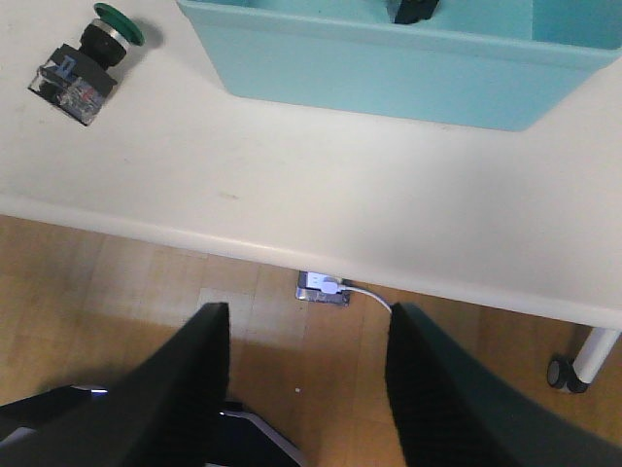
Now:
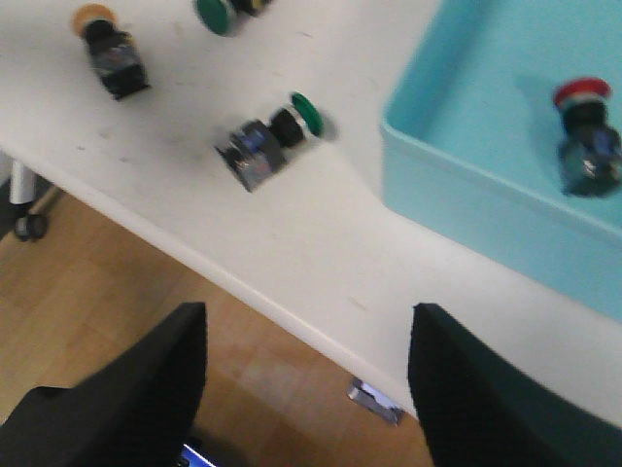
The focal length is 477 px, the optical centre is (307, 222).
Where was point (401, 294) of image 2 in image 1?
[268, 172]
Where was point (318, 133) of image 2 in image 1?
[138, 41]
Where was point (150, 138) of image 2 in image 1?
out of view
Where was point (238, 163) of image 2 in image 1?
[60, 98]
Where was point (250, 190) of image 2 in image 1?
[86, 123]
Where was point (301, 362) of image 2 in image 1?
[246, 286]
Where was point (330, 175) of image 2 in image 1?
[166, 81]
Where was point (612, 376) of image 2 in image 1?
[471, 174]
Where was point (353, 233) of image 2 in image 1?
[208, 131]
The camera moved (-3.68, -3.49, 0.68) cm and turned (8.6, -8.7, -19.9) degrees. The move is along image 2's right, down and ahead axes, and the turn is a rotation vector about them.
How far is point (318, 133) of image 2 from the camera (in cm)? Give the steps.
Match in image 1: (138, 41)
Lens distortion: small
Corrected for the turn = (138, 41) rotated by (-8.6, 8.7, 19.9) degrees = (274, 92)
Disparity in x = 274 − 318 = -44 px
Pixels from centre = 274 − 307 = -33 px
Depth = (focal length × move right − pixels from centre × move ahead) / disparity = (477 × (-3.68) − (-33) × 0.68) / (-44) = (-1755.36 − (-22.44)) / (-44) = -1732.92 / (-44) = 39.4 cm
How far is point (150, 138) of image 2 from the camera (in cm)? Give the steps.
Match in image 1: out of view, so can't triangulate
Estimated depth ≈ 41.0 cm
